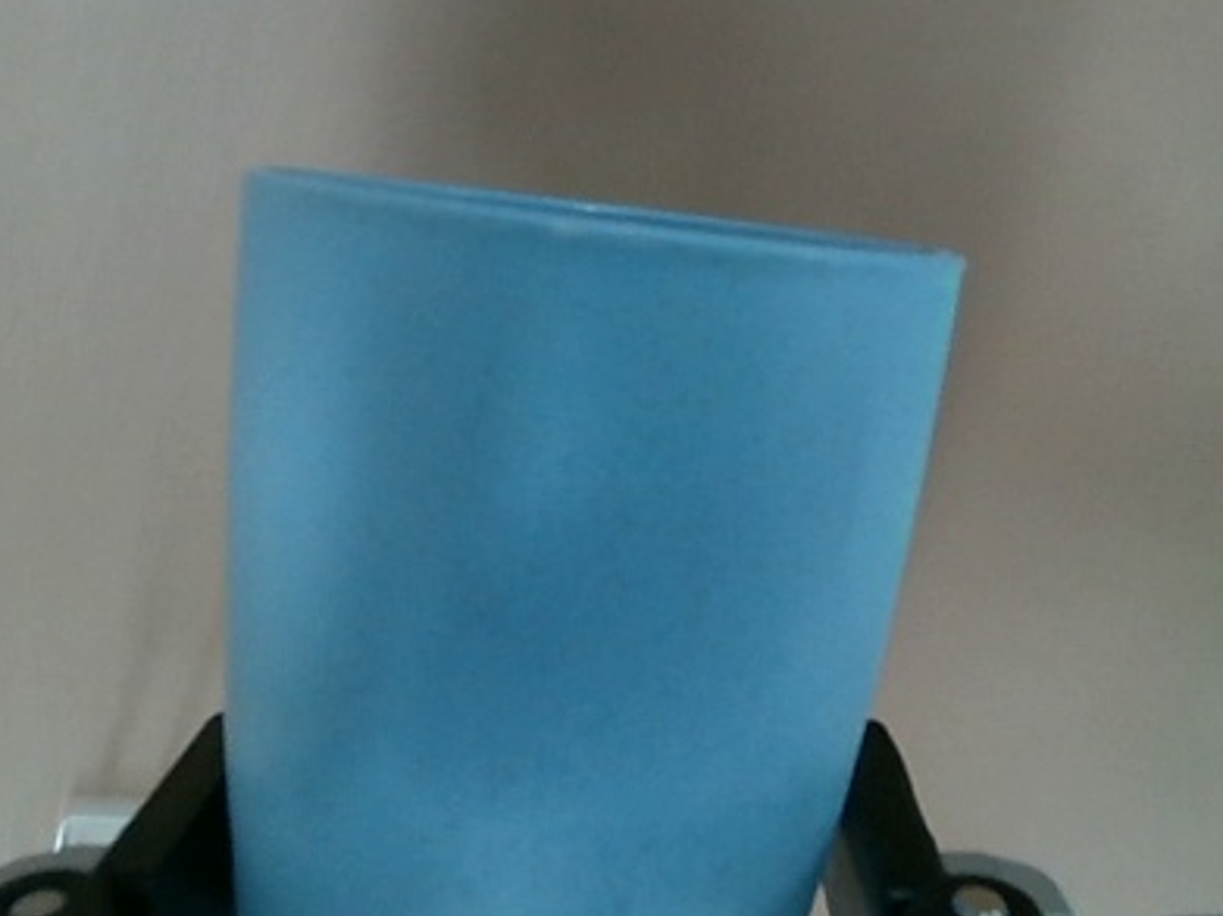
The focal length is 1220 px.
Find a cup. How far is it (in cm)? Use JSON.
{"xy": [583, 461], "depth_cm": 9.6}
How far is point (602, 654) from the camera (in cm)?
10.2
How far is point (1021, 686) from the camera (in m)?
0.58
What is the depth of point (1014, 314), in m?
0.52
